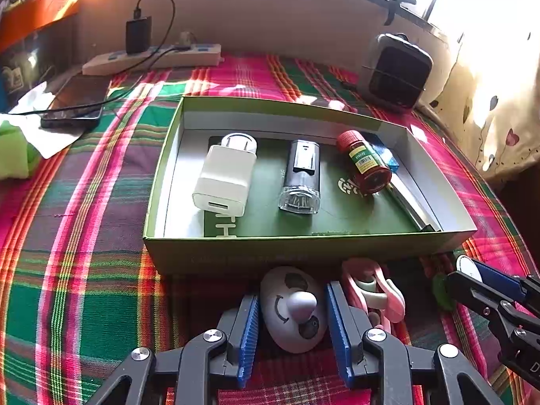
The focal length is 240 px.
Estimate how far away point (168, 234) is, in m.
0.135
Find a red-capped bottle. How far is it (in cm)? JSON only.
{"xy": [365, 160], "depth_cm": 18.7}
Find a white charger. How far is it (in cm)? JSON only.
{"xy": [225, 176], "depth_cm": 14.3}
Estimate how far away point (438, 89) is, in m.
0.480
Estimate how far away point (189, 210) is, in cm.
15.0
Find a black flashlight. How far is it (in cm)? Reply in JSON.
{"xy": [301, 176], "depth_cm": 16.3}
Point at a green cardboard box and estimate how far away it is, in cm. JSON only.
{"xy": [303, 244], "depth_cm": 11.9}
